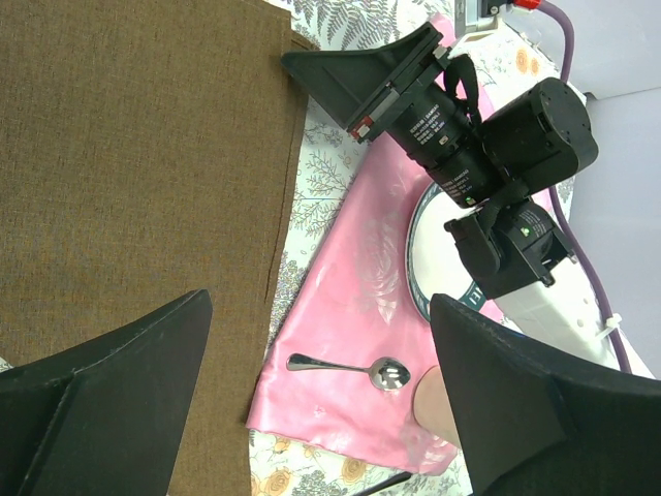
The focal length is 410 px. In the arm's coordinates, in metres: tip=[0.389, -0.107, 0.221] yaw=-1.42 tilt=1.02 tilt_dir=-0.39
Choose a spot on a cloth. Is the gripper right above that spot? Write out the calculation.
Cloth: pixel (152, 116)
Going straight down, the gripper lands at: (151, 263)
Error right in the image ≈ 0.001 m
Error up in the image ≈ 0.107 m
Image right, in the arm's axes = (cos(yaw), sin(yaw)) = (cos(-1.42), sin(-1.42)) = (0.150, -0.989)
Image up, in the arm's axes = (-sin(yaw), cos(yaw)) = (0.989, 0.150)
Move = error right · image right + error up · image up = 0.001 · (0.150, -0.989) + 0.107 · (0.989, 0.150) = (0.106, 0.015) m
New position = tip + move = (0.389, -0.107) + (0.106, 0.015) = (0.495, -0.092) m
Length of the move = √(0.106² + 0.015²) = 0.107 m
Lined up (within 0.02 m)? 0.107 ≥ 0.02, so no
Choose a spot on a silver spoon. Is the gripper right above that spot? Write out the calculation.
Silver spoon: pixel (386, 372)
Going straight down, the gripper lands at: (151, 263)
Error right in the image ≈ 0.252 m
Error up in the image ≈ -0.136 m
Image right, in the arm's axes = (cos(yaw), sin(yaw)) = (cos(-1.42), sin(-1.42)) = (0.150, -0.989)
Image up, in the arm's axes = (-sin(yaw), cos(yaw)) = (0.989, 0.150)
Move = error right · image right + error up · image up = 0.252 · (0.150, -0.989) + (-0.136) · (0.989, 0.150) = (-0.097, -0.270) m
New position = tip + move = (0.389, -0.107) + (-0.097, -0.270) = (0.292, -0.377) m
Length of the move = √((-0.097)² + (-0.270)²) = 0.287 m
Lined up (within 0.02 m)? 0.287 ≥ 0.02, so no
